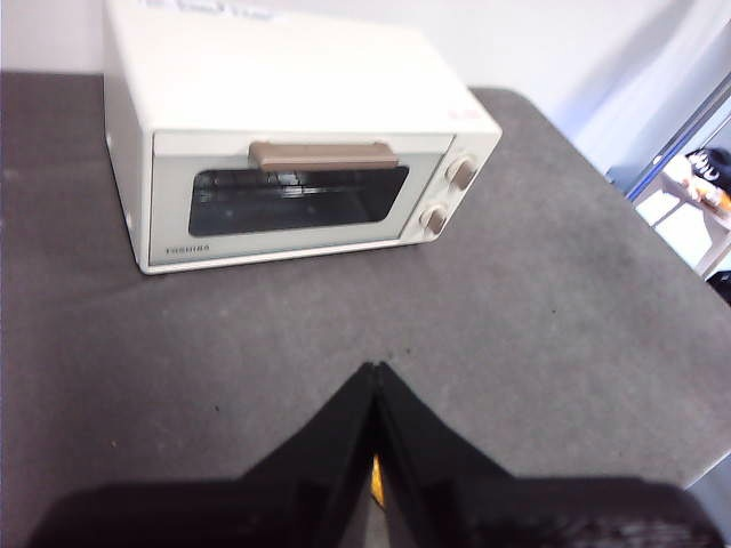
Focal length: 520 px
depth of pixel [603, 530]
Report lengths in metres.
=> Around 0.05 m
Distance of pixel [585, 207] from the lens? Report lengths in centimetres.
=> Around 91 cm
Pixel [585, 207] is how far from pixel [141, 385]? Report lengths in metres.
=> Around 0.77 m
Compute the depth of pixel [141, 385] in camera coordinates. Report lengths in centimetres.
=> Around 46 cm
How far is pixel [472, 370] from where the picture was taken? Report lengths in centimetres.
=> Around 60 cm
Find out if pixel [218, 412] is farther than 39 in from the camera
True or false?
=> False
